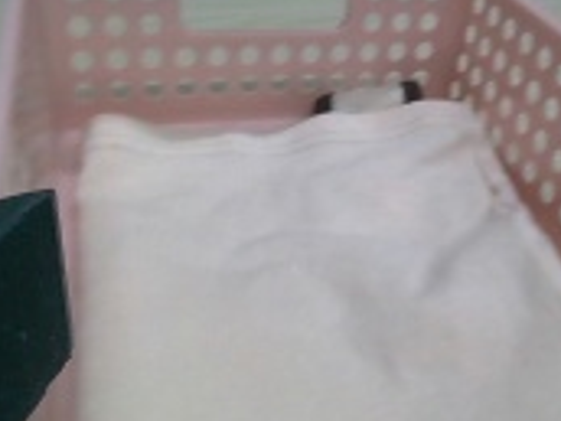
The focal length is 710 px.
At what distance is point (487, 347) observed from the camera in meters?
0.21

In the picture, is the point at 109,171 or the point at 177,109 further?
the point at 177,109

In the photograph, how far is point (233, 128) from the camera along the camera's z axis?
1.135 feet

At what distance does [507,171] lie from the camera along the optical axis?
0.31 metres

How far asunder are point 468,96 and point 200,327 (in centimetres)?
18.4

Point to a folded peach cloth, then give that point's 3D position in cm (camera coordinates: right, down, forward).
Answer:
[311, 298], at (1.1, 2.9, 24.2)

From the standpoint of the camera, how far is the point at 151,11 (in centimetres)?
31.3

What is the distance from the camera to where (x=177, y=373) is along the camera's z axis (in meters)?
0.23

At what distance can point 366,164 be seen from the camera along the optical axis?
0.30 metres

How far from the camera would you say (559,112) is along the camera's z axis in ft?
0.91

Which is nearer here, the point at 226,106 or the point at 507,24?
the point at 507,24

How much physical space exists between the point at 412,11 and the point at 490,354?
0.19m

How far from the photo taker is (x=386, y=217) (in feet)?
0.92

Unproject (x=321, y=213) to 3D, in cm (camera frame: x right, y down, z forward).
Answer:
(1.7, 0.1, 28.3)

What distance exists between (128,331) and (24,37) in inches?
4.12

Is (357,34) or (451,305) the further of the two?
(357,34)

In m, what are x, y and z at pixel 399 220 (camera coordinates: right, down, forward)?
(0.048, 0.004, 0.278)

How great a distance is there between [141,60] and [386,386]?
188 millimetres
